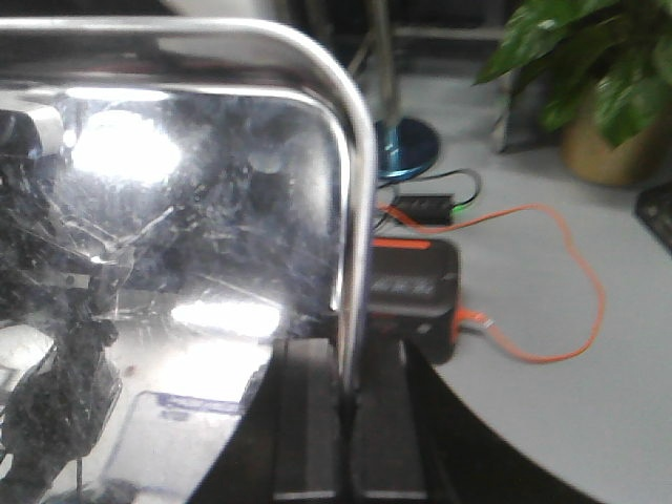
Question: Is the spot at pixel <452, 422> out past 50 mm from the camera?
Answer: yes

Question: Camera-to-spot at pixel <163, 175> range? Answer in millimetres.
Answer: approx. 188 mm

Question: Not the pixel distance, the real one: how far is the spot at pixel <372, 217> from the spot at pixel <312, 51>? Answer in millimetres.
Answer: approx. 56 mm

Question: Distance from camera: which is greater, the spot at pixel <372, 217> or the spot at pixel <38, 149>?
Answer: the spot at pixel <38, 149>

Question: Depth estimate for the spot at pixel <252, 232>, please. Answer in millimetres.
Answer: approx. 170 mm

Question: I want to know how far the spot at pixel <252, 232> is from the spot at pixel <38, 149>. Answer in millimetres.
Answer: approx. 89 mm

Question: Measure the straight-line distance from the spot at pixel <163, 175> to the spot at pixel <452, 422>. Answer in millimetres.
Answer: approx. 139 mm

